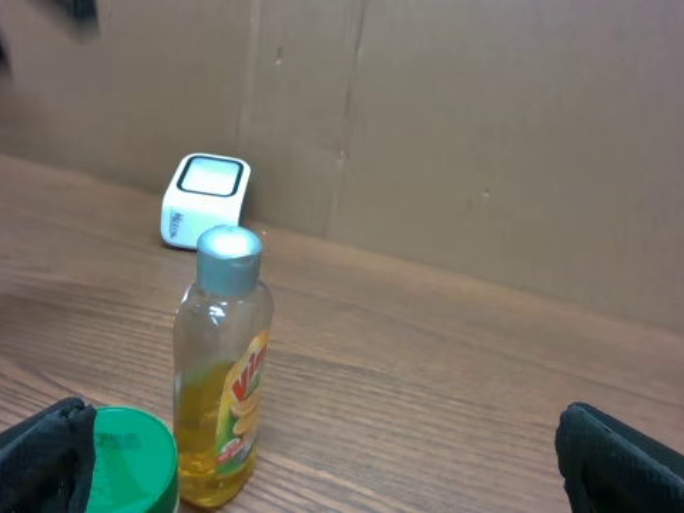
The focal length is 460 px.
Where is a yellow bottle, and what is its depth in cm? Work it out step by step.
Pixel: (221, 328)
Endpoints: (176, 361), (261, 371)
Span in pixels = sqrt((261 - 176)^2 + (371 - 361)^2) = 86 px
True span ≈ 4.3 cm
Depth = focal length * true span / span in pixels = 460 * 4.3 / 86 = 23.0 cm
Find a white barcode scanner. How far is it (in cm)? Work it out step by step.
Pixel: (205, 193)
Endpoints: (165, 192), (240, 211)
Span in pixels = sqrt((240 - 165)^2 + (211 - 192)^2) = 77 px
True span ≈ 9.0 cm
Depth = focal length * true span / span in pixels = 460 * 9.0 / 77 = 53.8 cm
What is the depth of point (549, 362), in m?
0.470
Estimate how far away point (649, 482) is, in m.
0.068
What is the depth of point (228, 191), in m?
0.559
